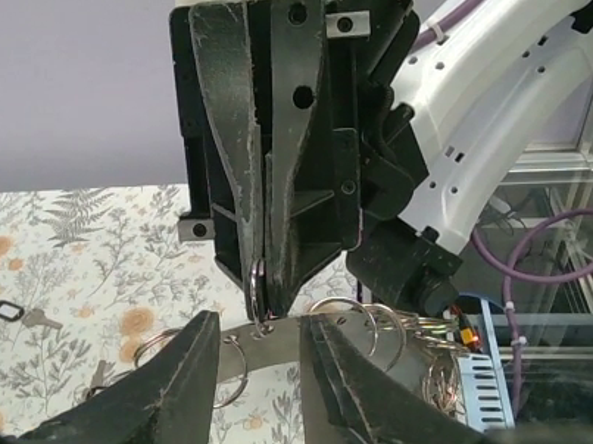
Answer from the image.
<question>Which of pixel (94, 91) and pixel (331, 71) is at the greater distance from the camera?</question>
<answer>pixel (94, 91)</answer>
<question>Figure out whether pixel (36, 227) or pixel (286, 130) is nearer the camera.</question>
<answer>pixel (286, 130)</answer>
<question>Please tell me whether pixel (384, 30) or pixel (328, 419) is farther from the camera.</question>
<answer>pixel (384, 30)</answer>
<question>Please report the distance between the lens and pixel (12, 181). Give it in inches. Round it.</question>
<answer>35</answer>
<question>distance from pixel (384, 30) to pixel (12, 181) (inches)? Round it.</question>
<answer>30</answer>
